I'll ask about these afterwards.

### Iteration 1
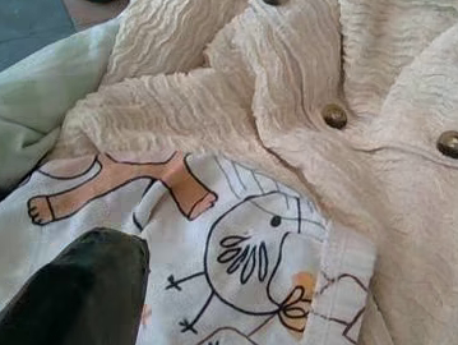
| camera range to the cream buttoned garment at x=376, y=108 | 10.1 in |

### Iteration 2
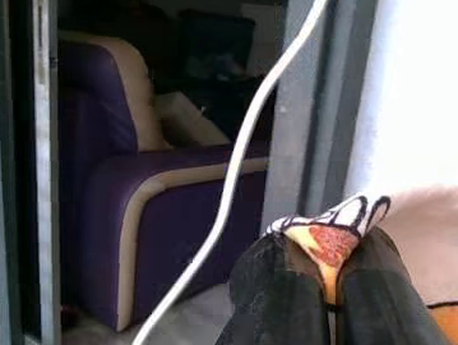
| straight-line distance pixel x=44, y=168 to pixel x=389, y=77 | 34.8 in |
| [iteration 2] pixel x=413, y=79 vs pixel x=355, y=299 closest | Pixel x=355, y=299 |
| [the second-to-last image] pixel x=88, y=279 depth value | 3.0 in |
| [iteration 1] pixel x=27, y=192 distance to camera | 8.8 in |
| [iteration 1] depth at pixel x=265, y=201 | 8.3 in |
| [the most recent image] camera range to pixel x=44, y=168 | 48.7 in |
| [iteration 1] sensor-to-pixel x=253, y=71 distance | 10.1 in |
